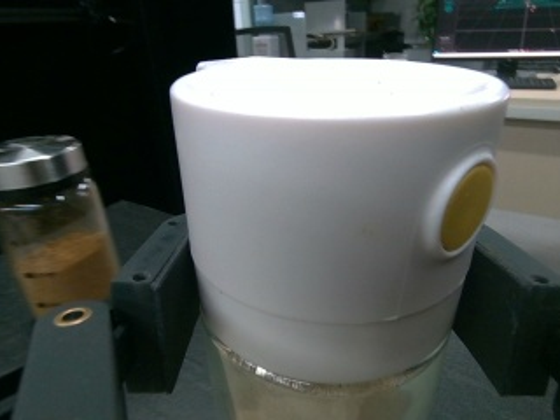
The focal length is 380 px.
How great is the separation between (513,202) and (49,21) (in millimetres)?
1619

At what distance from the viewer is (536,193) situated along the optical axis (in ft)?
4.183

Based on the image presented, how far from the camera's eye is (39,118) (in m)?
1.161

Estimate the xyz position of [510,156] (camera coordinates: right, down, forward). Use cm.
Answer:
(78.1, -18.1, 127.6)

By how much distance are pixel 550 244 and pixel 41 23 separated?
2273 millimetres

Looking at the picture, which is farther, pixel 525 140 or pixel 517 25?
pixel 517 25

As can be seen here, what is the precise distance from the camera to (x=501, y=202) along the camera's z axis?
1.351m

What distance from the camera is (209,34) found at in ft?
4.087

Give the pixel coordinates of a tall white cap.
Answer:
[335, 202]

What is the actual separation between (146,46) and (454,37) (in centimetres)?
137.2

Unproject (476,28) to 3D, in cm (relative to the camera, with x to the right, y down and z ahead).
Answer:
(89.4, -82.3, 170.7)

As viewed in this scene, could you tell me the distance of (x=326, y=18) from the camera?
3960 millimetres

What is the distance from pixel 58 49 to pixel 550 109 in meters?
1.536

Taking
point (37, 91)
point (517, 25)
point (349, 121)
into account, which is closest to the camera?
point (349, 121)

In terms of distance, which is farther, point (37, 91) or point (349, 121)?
point (37, 91)

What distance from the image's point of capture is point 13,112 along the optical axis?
3.592 ft

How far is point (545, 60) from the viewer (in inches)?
66.28

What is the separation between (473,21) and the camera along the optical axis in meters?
1.703
